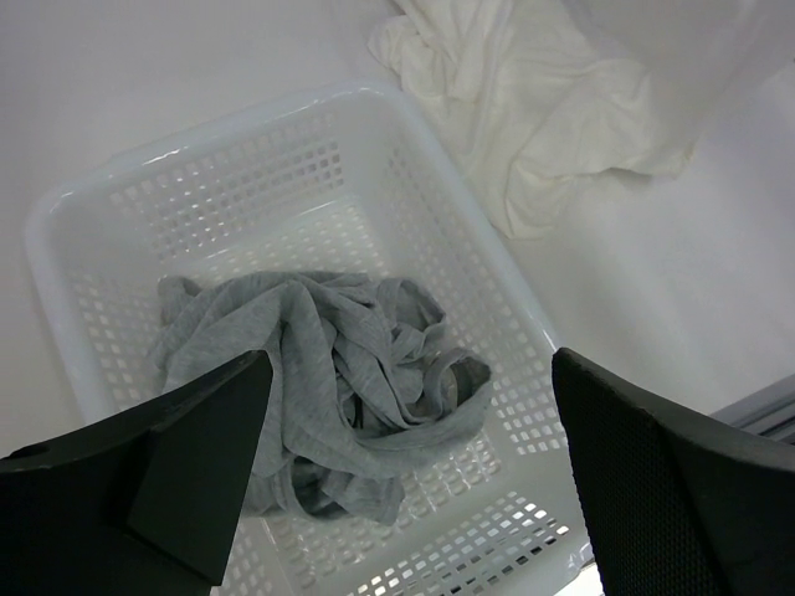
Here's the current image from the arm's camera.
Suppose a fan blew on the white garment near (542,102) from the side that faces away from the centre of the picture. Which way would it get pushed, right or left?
left
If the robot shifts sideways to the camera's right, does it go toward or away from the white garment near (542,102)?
toward
